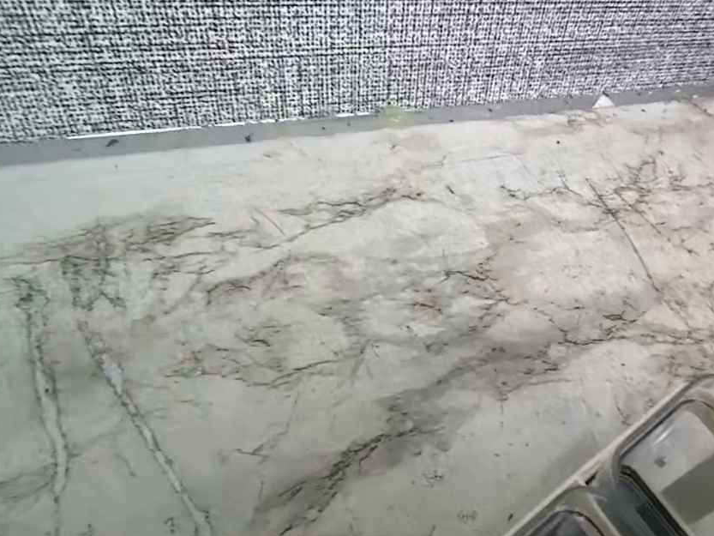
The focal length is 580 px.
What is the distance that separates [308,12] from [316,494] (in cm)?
30.0

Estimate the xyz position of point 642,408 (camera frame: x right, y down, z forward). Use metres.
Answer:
(0.169, 0.078, 0.317)

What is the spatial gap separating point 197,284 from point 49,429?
3.86 inches

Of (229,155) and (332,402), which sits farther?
(229,155)

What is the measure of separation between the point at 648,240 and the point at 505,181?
0.11 m

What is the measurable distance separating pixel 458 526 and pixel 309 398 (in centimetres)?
9.9

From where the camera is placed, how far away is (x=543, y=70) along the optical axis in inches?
19.17

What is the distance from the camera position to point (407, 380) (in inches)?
12.61

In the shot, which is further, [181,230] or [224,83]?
[224,83]

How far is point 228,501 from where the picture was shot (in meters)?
0.28

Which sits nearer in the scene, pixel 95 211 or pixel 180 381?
pixel 180 381

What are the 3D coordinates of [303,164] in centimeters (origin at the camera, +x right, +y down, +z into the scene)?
(-3.3, -6.6, 40.8)

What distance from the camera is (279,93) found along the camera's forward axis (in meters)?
0.45

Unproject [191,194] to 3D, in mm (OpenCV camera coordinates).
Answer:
(-101, -43, 386)

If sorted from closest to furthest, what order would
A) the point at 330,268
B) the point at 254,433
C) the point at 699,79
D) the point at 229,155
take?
1. the point at 254,433
2. the point at 330,268
3. the point at 229,155
4. the point at 699,79

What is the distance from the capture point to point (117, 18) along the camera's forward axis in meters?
0.40

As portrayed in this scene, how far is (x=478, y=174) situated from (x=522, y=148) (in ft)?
0.16

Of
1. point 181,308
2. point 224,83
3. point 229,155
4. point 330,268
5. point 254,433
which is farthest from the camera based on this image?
point 224,83

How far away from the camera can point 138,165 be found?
0.40m

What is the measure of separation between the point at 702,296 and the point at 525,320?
13.4 cm

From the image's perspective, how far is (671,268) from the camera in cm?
37.8

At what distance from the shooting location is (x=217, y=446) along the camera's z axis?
0.30m

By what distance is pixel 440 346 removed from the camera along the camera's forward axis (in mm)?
333
